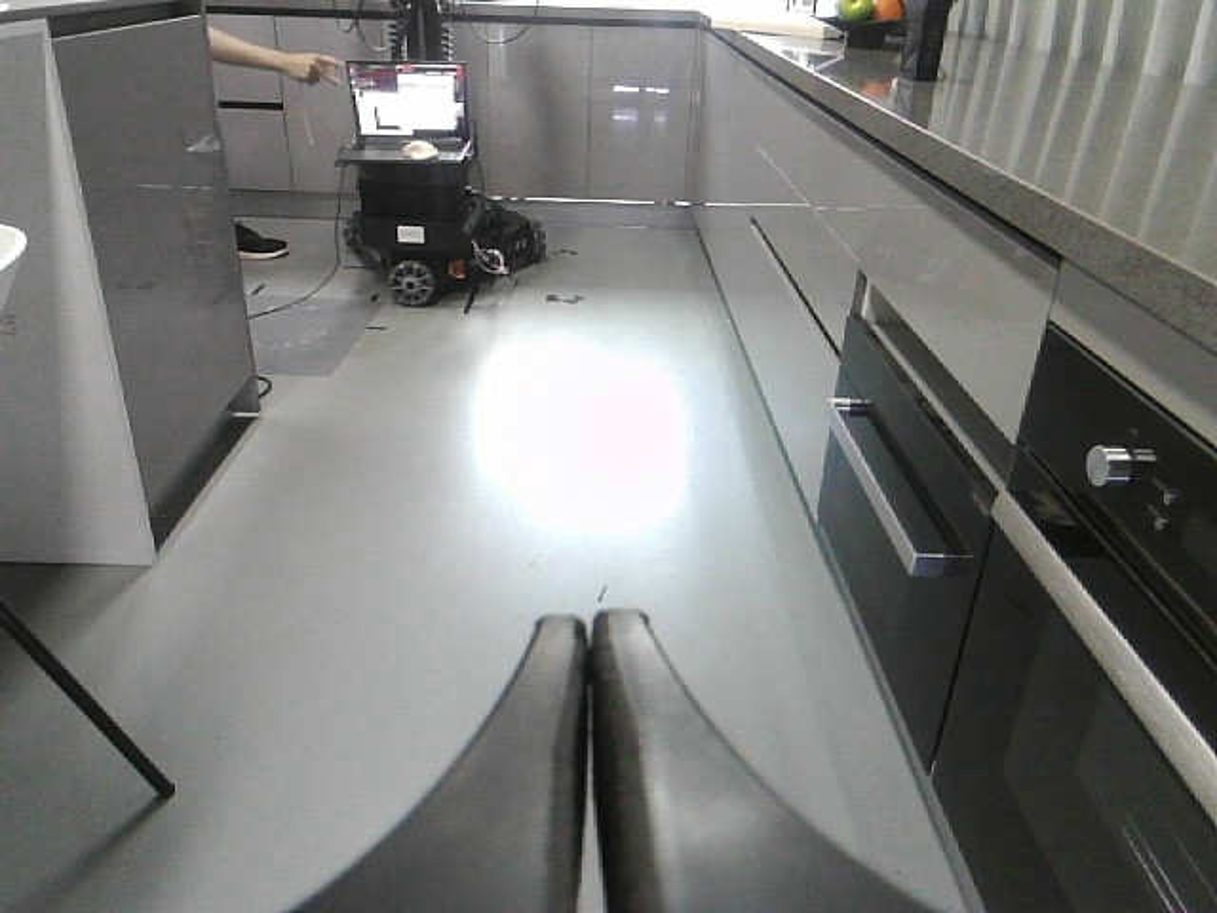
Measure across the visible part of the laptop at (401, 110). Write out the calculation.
Real size ≈ 35.1 cm
Opposite edges: (354, 110), (466, 110)
Size in pixels = 466 - 354 = 112 px
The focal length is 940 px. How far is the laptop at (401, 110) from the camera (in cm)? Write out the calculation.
Distance = focal length × real size / size in pixels = 940 × 35.1 / 112 = 294.6 cm
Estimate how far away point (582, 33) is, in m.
3.566
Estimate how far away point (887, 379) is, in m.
1.322
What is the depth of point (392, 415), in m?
2.271
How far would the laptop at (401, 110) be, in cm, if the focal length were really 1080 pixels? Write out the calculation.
Distance = focal length × real size / size in pixels = 1080 × 35.1 / 112 = 338.5 cm
